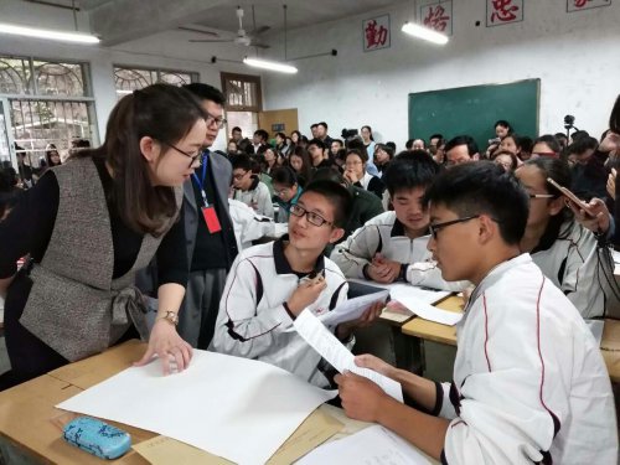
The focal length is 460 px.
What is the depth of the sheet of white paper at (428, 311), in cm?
167.5
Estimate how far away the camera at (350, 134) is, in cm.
880.5
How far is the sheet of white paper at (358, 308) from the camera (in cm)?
120.9
